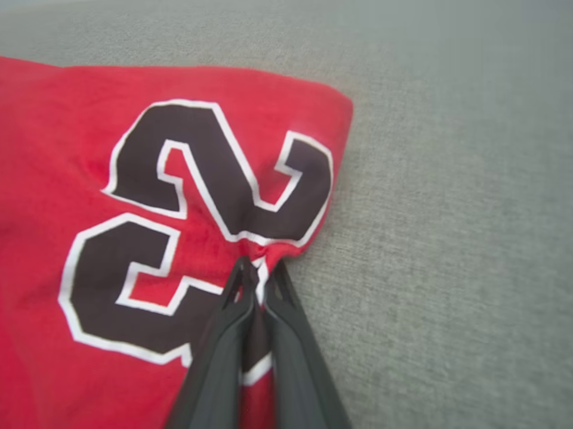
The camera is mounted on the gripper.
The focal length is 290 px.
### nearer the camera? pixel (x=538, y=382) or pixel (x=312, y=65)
Pixel (x=538, y=382).

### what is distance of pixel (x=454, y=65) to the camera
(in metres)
0.184 meters.

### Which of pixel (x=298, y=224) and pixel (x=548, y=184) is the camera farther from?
Pixel (x=548, y=184).

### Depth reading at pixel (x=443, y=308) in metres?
0.094 meters.

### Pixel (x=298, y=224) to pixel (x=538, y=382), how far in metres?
0.079 meters.

